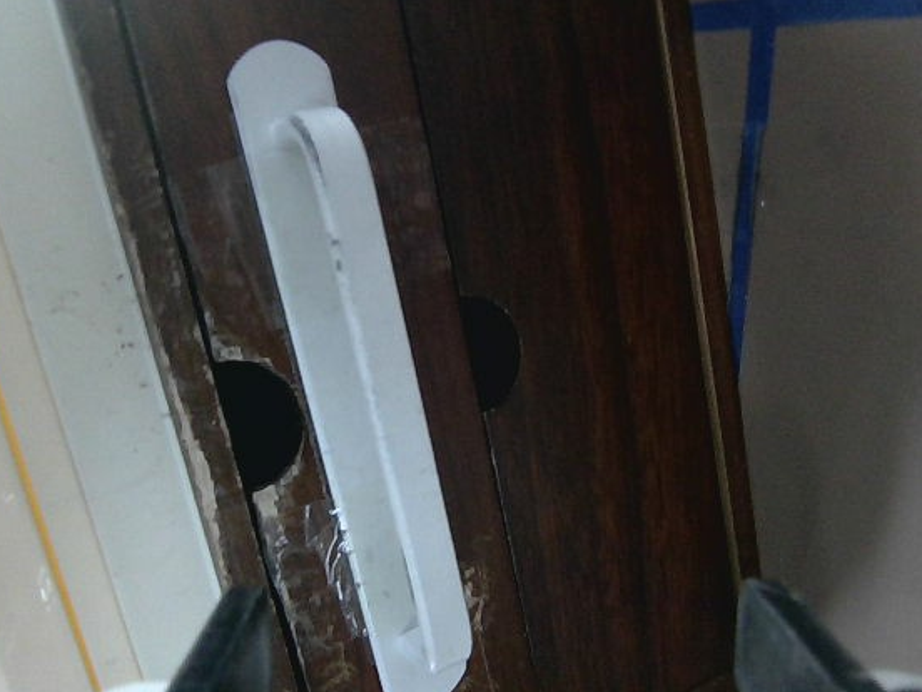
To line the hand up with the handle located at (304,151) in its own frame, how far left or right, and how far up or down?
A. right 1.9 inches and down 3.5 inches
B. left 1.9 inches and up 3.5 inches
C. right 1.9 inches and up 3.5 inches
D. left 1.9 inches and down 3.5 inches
B.
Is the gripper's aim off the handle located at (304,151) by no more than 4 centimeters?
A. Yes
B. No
B.
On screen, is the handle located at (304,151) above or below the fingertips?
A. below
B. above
B.
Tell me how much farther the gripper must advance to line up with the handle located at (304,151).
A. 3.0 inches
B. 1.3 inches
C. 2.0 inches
C.
